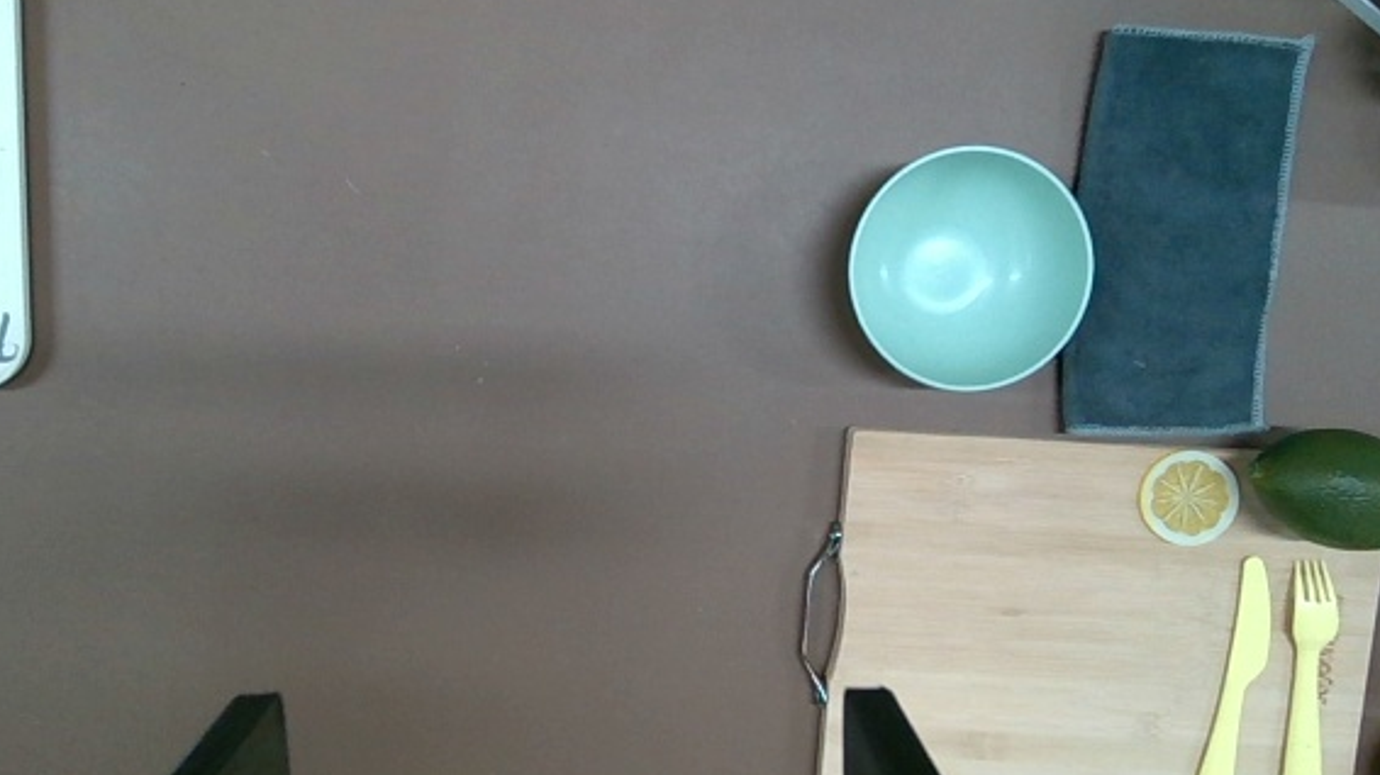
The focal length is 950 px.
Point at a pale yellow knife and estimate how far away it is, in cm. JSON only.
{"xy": [1254, 615], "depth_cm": 56.9}
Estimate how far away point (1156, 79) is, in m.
0.546
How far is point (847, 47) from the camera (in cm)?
55.2
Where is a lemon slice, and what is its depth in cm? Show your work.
Pixel: (1191, 498)
Opposite edges: (1139, 498), (1237, 498)
Apparent size = 1237 - 1139 = 98 px
Real size: about 5.8 cm
Distance from the camera = focal length * real size / apparent size = 950 * 5.8 / 98 = 56.2 cm
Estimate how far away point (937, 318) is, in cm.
55.7
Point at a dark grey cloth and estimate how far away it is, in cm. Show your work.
Pixel: (1191, 137)
Opposite edges: (1155, 432), (1204, 33)
Apparent size = sqrt((1204 - 1155)^2 + (432 - 33)^2) = 402 px
Real size: about 23.6 cm
Distance from the camera = focal length * real size / apparent size = 950 * 23.6 / 402 = 55.8 cm
